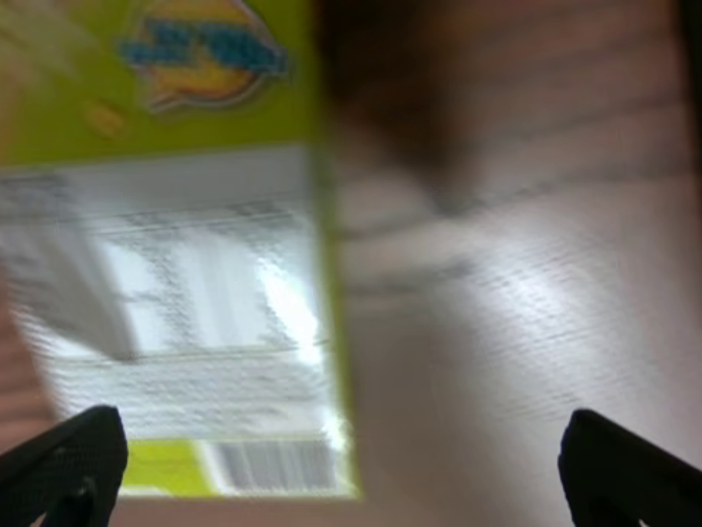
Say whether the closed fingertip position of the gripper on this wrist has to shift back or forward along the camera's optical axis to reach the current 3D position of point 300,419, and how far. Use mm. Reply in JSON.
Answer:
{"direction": "forward", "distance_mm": 23}

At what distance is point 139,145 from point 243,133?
19mm

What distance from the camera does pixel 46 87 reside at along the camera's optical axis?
81mm

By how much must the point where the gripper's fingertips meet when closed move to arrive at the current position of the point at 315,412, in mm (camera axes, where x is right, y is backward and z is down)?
(-5, -22, 3)

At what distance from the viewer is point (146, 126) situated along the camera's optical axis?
0.275 ft

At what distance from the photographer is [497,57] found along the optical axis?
107 mm

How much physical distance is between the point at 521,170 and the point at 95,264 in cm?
10.1

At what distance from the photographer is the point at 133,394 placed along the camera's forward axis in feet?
0.373

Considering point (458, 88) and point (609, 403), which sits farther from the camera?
point (609, 403)

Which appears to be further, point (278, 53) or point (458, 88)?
point (458, 88)

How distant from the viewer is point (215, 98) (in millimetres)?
82

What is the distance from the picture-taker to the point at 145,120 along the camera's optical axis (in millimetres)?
83

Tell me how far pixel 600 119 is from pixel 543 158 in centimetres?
1.5

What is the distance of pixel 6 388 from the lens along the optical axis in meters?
0.160

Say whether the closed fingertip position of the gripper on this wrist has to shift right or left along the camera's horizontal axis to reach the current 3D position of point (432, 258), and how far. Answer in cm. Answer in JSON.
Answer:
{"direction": "right", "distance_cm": 2.6}

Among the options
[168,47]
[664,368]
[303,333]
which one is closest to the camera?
[168,47]

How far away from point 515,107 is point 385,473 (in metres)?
0.133

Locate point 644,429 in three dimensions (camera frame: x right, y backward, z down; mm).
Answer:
(99, -162, 56)

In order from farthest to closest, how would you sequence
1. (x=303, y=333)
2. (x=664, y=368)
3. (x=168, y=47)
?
(x=664, y=368), (x=303, y=333), (x=168, y=47)

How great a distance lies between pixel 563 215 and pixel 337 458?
0.088 meters

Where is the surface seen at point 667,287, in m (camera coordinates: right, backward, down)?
(0.089, -0.135, 0.007)

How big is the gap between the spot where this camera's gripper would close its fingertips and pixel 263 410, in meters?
0.028

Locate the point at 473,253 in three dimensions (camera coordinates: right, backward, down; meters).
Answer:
(0.033, -0.131, -0.003)

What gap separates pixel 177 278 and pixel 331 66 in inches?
2.30

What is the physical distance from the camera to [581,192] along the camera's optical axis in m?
0.122

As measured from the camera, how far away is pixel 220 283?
99 millimetres
